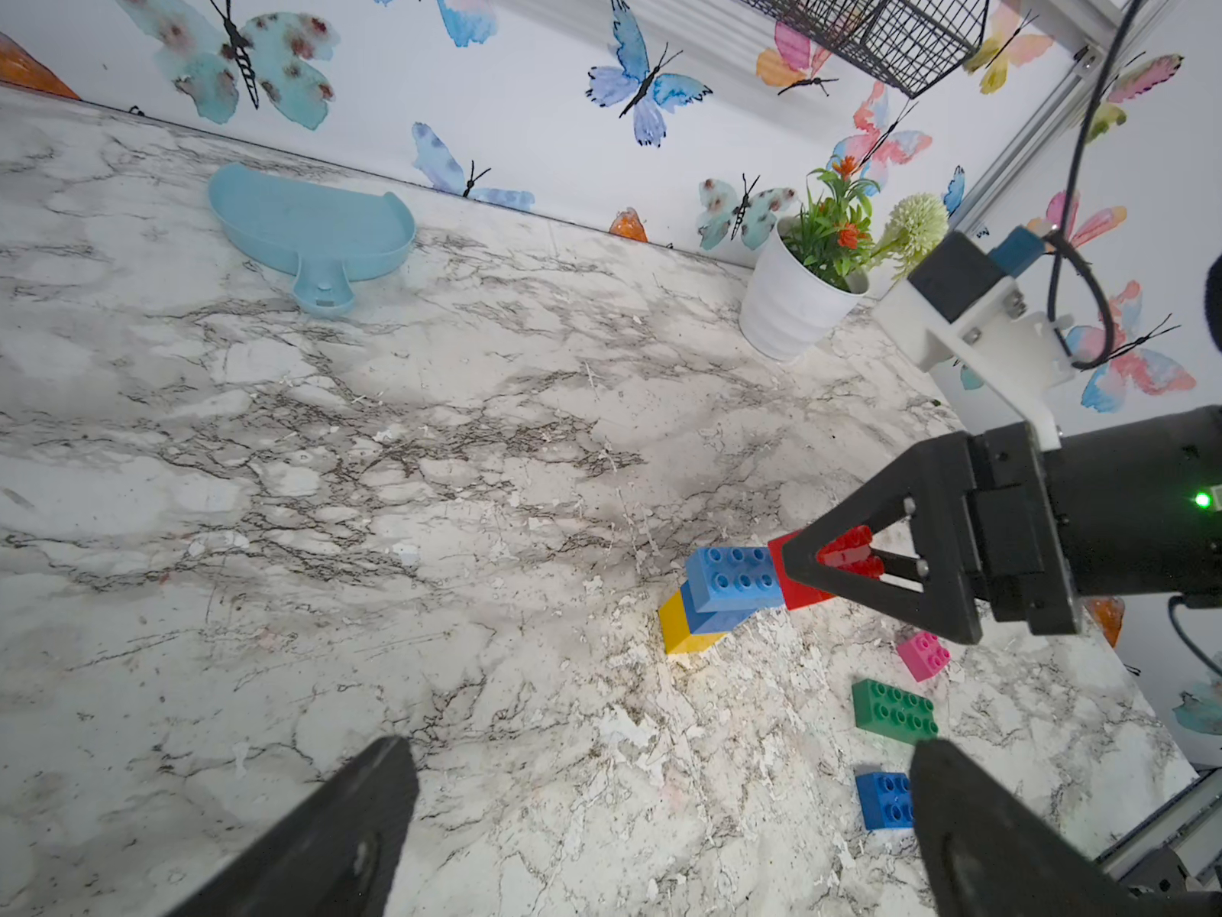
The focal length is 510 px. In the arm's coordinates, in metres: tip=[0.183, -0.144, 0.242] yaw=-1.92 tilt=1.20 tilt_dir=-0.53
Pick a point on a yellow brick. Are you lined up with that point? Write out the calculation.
Yellow brick: at (683, 641)
Spot straight below the gripper: (467, 863)
Error right in the picture ≈ 0.113 m
Error up in the picture ≈ 0.116 m
Picture right, in the arm's axes = (cos(yaw), sin(yaw)) = (cos(-1.92), sin(-1.92)) = (-0.342, -0.940)
Picture up, in the arm's axes = (-sin(yaw), cos(yaw)) = (0.940, -0.342)
Move = error right · picture right + error up · picture up = 0.113 · (-0.342, -0.940) + 0.116 · (0.940, -0.342) = (0.070, -0.146) m
Target = tip + move = (0.183, -0.144) + (0.070, -0.146) = (0.253, -0.290) m
Length of the move = √(0.070² + (-0.146)²) = 0.162 m
Lined up (within 0.02 m)? 0.162 ≥ 0.02, so no
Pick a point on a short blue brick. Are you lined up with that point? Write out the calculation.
Short blue brick: at (882, 788)
Spot straight below the gripper: (467, 863)
Error right in the picture ≈ 0.265 m
Error up in the picture ≈ 0.044 m
Picture right, in the arm's axes = (cos(yaw), sin(yaw)) = (cos(-1.92), sin(-1.92)) = (-0.342, -0.940)
Picture up, in the arm's axes = (-sin(yaw), cos(yaw)) = (0.940, -0.342)
Move = error right · picture right + error up · picture up = 0.265 · (-0.342, -0.940) + 0.044 · (0.940, -0.342) = (-0.049, -0.264) m
Target = tip + move = (0.183, -0.144) + (-0.049, -0.264) = (0.134, -0.408) m
Length of the move = √((-0.049)² + (-0.264)²) = 0.269 m
Lined up (within 0.02 m)? 0.269 ≥ 0.02, so no
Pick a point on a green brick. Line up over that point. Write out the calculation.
Green brick: at (892, 711)
Spot straight below the gripper: (467, 863)
Error right in the picture ≈ 0.291 m
Error up in the picture ≈ 0.093 m
Picture right, in the arm's axes = (cos(yaw), sin(yaw)) = (cos(-1.92), sin(-1.92)) = (-0.342, -0.940)
Picture up, in the arm's axes = (-sin(yaw), cos(yaw)) = (0.940, -0.342)
Move = error right · picture right + error up · picture up = 0.291 · (-0.342, -0.940) + 0.093 · (0.940, -0.342) = (-0.012, -0.305) m
Target = tip + move = (0.183, -0.144) + (-0.012, -0.305) = (0.171, -0.449) m
Length of the move = √((-0.012)² + (-0.305)²) = 0.305 m
Lined up to begin with (within 0.02 m)? 0.305 ≥ 0.02, so no
